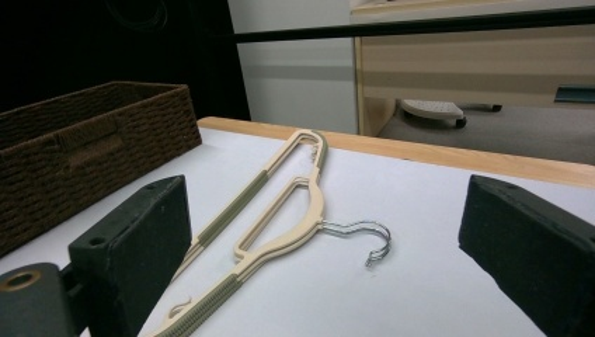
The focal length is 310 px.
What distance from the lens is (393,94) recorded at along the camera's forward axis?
4.943ft

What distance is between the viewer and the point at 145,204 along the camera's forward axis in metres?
0.077

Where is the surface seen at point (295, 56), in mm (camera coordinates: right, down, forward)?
(-8, -594, 1624)

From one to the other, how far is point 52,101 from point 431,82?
1.366 meters

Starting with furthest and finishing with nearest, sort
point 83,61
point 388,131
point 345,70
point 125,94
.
point 388,131, point 345,70, point 83,61, point 125,94

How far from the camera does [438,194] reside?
37.6 centimetres

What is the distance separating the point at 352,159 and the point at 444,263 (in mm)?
224

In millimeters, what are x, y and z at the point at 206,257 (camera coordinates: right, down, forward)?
(-100, 100, 340)

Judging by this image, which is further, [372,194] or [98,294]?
[372,194]

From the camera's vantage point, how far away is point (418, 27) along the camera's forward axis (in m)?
0.994

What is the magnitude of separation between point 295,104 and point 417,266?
61.52 inches

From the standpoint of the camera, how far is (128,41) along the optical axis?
1.154m

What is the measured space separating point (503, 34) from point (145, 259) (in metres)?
1.451

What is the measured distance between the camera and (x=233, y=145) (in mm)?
589

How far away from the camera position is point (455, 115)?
1.755 m

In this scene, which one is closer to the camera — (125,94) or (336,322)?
(336,322)

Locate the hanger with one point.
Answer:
[274,232]

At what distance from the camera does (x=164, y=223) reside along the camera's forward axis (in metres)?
0.082
